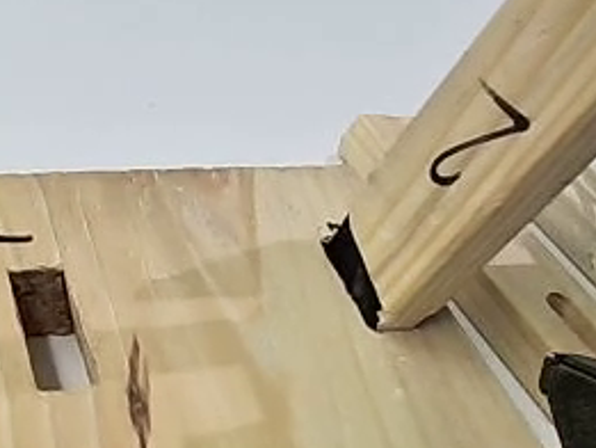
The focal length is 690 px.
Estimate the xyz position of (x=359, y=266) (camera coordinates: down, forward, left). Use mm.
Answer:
(12, 199, -18)

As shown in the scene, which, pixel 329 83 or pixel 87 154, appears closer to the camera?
pixel 87 154

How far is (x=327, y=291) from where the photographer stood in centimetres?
19.4

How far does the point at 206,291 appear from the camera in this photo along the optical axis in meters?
0.179

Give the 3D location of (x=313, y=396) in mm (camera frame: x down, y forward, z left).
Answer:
(43, 167, -4)

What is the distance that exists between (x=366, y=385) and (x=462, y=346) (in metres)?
0.037

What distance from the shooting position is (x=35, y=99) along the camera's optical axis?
24.9 cm

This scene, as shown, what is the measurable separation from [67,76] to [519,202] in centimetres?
17.4

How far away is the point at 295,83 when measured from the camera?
316 millimetres

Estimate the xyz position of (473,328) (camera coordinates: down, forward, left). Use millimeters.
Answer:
(32, 210, -53)

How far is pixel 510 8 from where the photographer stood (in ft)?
0.575

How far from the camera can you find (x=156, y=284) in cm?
17.5

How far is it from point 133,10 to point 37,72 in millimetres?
69

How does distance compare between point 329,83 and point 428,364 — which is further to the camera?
point 329,83

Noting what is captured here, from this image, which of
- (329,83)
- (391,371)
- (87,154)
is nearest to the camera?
(391,371)

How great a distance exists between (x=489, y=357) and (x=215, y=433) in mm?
90

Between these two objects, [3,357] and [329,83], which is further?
[329,83]

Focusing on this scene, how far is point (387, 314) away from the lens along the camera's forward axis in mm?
191

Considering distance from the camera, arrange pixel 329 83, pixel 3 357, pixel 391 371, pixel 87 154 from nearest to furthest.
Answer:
pixel 3 357 < pixel 391 371 < pixel 87 154 < pixel 329 83

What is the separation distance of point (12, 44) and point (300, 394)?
7.20 inches

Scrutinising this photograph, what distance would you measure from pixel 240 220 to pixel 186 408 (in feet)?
0.218

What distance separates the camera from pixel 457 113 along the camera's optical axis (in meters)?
0.183

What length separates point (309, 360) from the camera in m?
0.174
